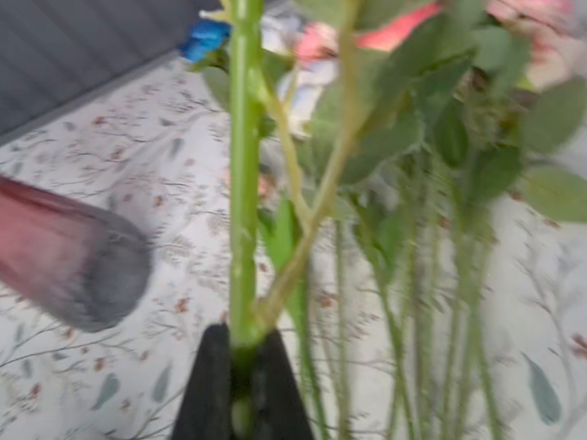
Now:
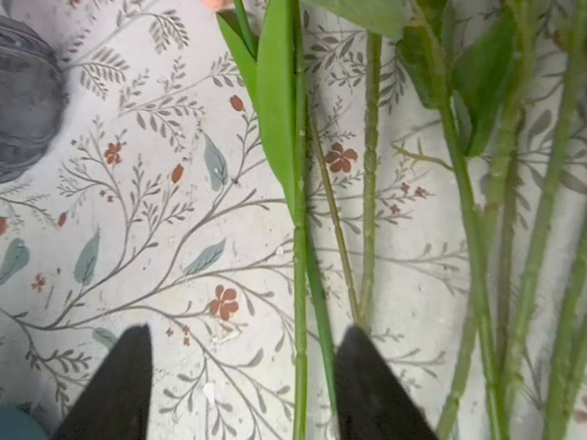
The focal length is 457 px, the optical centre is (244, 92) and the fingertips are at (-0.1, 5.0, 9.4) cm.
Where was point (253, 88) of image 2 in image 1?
[272, 257]
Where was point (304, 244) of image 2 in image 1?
[306, 358]
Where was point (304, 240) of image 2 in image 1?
[306, 355]
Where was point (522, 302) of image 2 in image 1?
[429, 379]
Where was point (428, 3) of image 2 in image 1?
[362, 203]
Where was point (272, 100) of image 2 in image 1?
[283, 264]
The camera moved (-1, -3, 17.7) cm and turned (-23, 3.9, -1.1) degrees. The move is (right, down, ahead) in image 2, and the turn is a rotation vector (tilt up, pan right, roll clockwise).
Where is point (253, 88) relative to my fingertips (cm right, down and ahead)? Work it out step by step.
Match in image 1: (272, 257)
Lens distortion: small, but non-square pixels can throw off triangulation
Depth by eye: about 24.1 cm
Right of the camera = (x - centre x) * depth / focal length = (253 - 244) * 24.1 / 457 = 0.5 cm
Down from the camera = (y - centre y) * depth / focal length = (88 - 92) * 24.1 / 457 = -0.2 cm
From the fingertips = (right, down, depth) - fingertips = (0.5, -0.2, 24.1) - (-0.1, 5.0, 9.4) = (0.6, -5.2, 14.7) cm
Is that point where the fingertips would close? no
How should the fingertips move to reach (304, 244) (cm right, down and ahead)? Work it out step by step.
Match in image 1: (306, 358)
Lens distortion: small, but non-square pixels can throw off triangulation
Depth by eye: about 21.4 cm
Right of the camera: about 2.8 cm
Down from the camera: about 6.7 cm
From the fingertips = (right, down, depth) - fingertips = (2.8, 6.7, 21.4) - (-0.1, 5.0, 9.4) = (2.9, 1.7, 12.0) cm
Is that point where the fingertips would close? no
